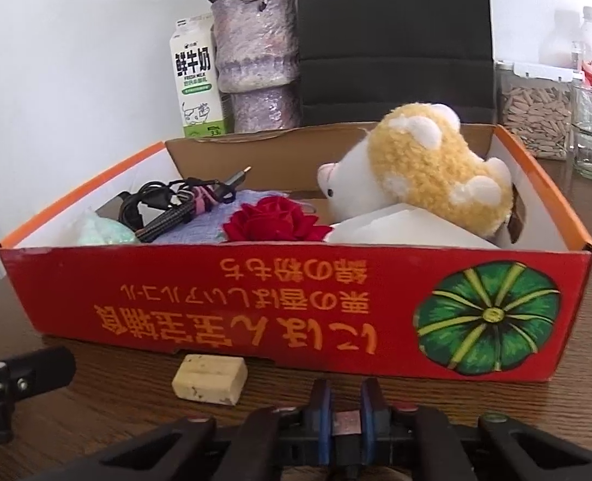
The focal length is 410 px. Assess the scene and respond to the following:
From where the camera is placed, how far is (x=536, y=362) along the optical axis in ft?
0.481

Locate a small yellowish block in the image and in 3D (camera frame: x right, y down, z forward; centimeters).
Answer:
(209,380), at (-4.1, 6.2, 17.5)

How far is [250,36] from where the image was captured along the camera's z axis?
0.519 metres

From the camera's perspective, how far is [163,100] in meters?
0.757

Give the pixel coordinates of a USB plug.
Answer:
[346,424]

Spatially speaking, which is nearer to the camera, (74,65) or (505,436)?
(505,436)

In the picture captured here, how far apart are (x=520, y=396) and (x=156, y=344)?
185 mm

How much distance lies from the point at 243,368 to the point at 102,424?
8.1cm

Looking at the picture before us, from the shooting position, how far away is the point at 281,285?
16.1 cm

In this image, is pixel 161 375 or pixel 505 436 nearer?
pixel 505 436

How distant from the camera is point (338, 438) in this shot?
93 mm

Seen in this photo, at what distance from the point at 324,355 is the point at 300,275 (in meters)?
0.045

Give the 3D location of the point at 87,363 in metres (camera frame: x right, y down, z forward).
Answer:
(-0.129, 0.070, 0.216)

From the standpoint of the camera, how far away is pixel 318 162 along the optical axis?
14.50 inches

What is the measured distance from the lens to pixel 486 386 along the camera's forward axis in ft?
0.524

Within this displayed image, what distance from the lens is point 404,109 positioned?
23.4 cm

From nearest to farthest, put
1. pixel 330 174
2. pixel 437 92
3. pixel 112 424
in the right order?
pixel 112 424 < pixel 330 174 < pixel 437 92

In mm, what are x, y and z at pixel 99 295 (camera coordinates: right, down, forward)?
(-106, 26, 198)

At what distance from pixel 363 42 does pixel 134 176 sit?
13.00 inches
